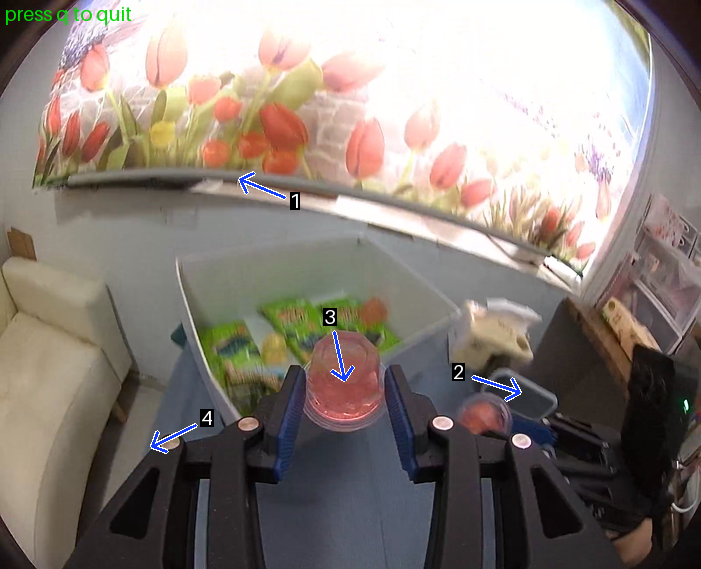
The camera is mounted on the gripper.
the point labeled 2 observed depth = 0.33 metres.
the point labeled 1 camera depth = 0.36 metres.
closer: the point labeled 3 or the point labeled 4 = The point labeled 3.
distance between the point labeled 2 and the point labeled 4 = 0.49 metres.
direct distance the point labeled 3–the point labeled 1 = 0.37 metres.
